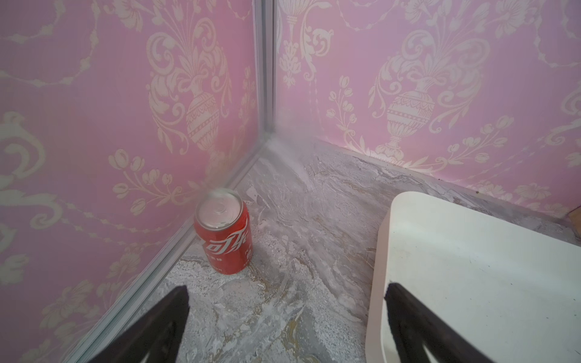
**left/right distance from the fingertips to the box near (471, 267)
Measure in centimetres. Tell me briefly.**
29.3 cm to the right or so.

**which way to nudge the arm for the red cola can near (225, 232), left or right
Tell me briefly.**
Going by the photo, left.

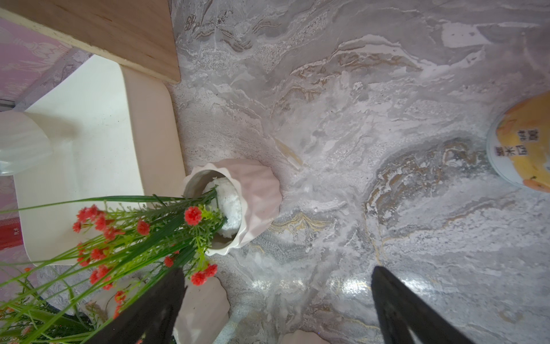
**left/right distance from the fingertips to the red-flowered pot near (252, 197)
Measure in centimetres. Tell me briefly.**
2.3 cm to the left or so.

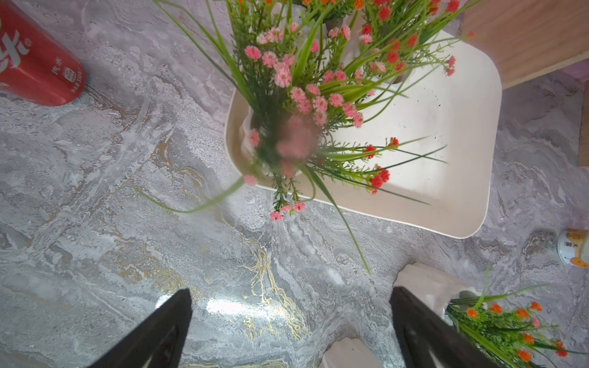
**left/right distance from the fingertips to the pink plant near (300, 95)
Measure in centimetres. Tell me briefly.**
0.5 cm to the right or so.

